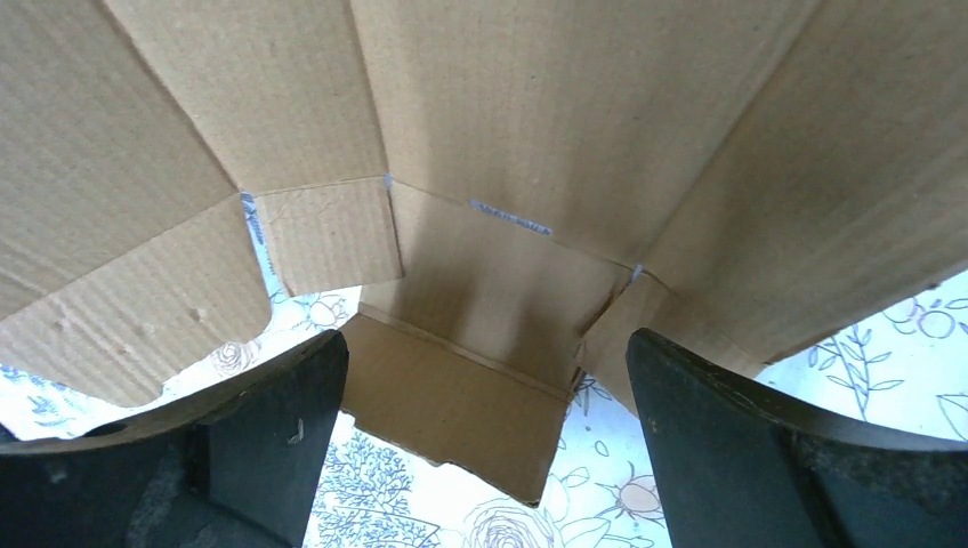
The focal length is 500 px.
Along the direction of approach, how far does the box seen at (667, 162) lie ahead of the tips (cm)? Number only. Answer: 1.5
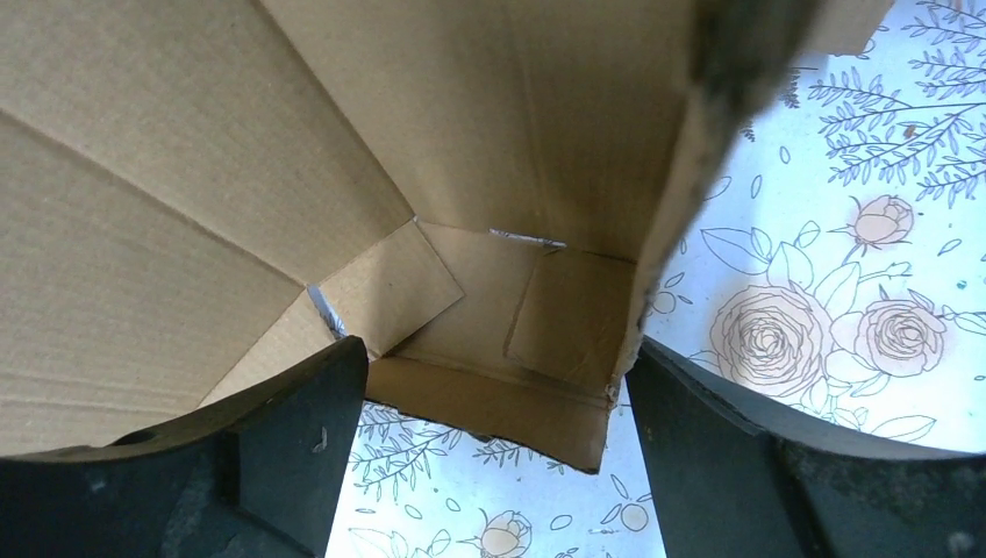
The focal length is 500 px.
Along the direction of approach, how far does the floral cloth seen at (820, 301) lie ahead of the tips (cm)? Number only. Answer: 2.4
